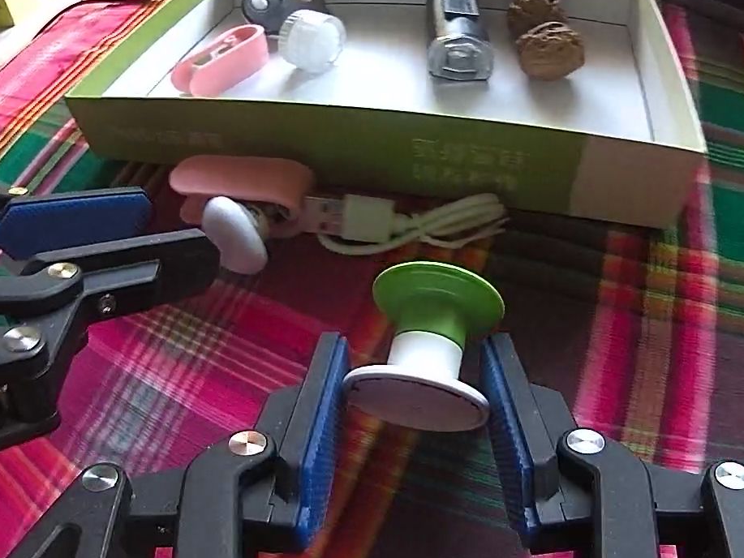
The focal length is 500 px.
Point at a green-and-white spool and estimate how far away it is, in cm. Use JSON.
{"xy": [437, 306], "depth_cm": 11.4}
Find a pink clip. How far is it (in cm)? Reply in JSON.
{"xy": [239, 49], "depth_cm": 21.4}
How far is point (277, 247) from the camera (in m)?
0.160
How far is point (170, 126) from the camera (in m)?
0.167
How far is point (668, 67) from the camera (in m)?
0.164
